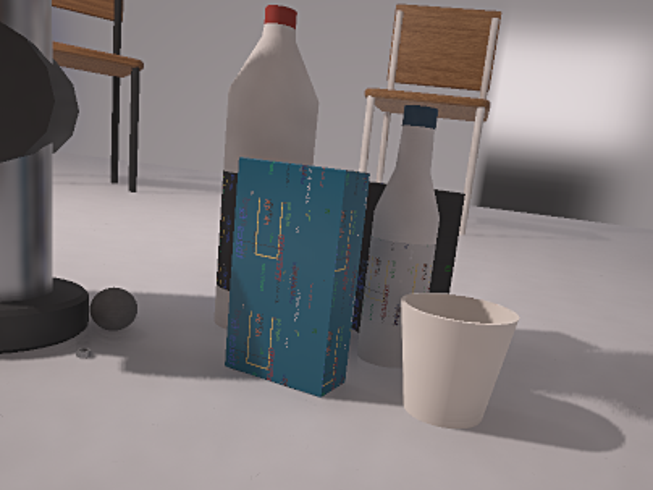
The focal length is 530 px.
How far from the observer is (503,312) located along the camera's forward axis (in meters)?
0.39

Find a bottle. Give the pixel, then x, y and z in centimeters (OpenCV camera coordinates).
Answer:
[400, 241], at (6.5, -0.2, 45.6)

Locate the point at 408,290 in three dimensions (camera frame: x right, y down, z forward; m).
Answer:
(0.073, 0.041, 0.461)

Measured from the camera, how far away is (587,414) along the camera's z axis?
40.6cm

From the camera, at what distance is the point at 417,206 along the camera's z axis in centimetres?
45.5

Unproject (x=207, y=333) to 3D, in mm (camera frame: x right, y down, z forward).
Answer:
(-114, 87, 518)

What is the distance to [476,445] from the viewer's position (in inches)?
13.39

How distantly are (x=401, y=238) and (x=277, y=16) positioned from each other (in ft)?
0.79

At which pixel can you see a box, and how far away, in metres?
(294, 272), 0.397 metres

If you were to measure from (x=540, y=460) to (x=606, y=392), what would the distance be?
0.584 ft

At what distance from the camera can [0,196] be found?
1.411 feet

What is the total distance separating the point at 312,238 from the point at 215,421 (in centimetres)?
14.2

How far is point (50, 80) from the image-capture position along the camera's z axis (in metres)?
0.41

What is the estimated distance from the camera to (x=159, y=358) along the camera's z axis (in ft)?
1.46

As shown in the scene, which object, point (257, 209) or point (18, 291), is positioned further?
point (18, 291)

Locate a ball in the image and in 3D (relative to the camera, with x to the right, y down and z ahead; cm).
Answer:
[113,309], at (-18.7, 5.9, 48.3)

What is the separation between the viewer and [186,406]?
14.25 inches

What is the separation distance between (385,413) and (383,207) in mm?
179

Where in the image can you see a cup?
[451, 356]
